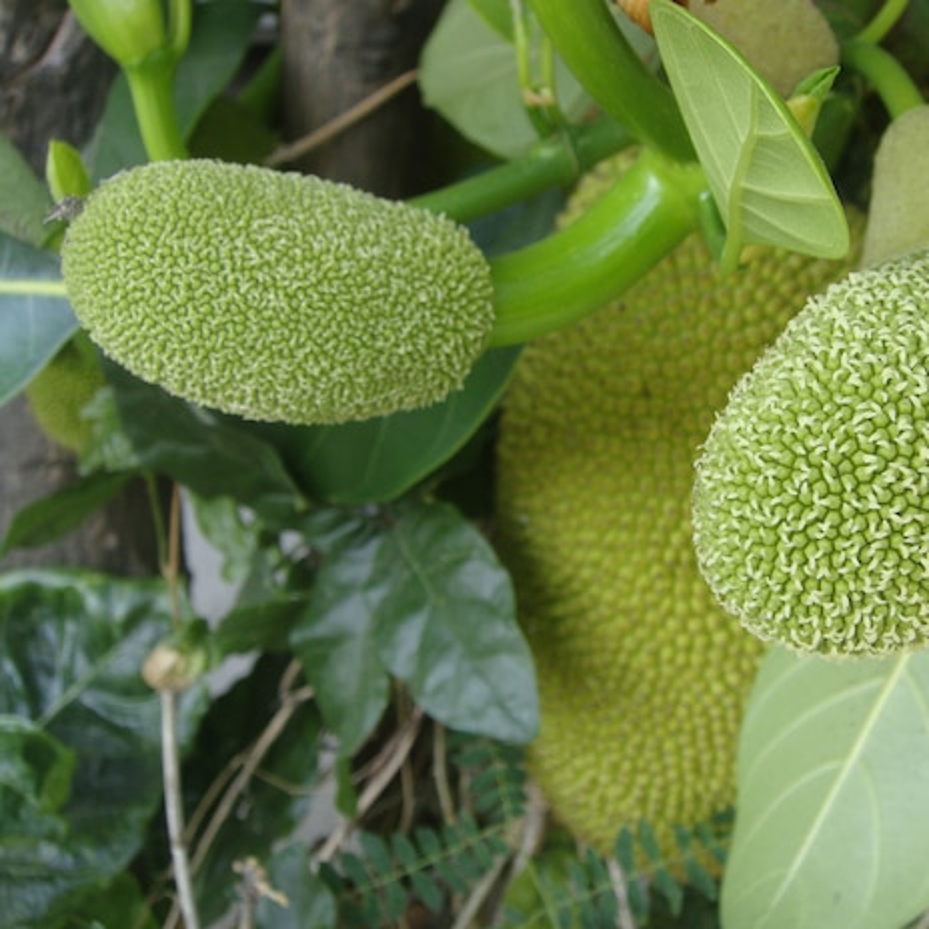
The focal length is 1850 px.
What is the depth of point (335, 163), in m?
0.812
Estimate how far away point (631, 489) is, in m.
0.736
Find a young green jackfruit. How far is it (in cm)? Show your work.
Location: (631, 537)
Edges: (595, 177), (607, 849)
Apparent size = sqrt((607 - 595)^2 + (849 - 177)^2) = 672 px
Real size: about 27.0 cm
Depth = focal length * real size / apparent size = 1850 * 27.0 / 672 = 74.3 cm
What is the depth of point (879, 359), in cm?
47.2
